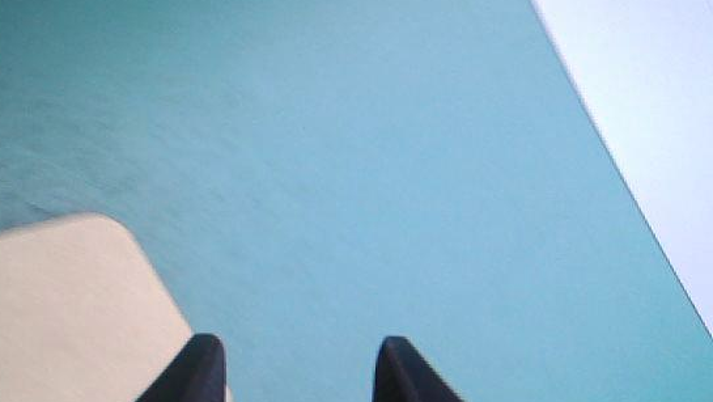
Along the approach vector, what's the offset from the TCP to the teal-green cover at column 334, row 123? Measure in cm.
Approx. 23 centimetres
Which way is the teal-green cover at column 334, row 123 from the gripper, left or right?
Right
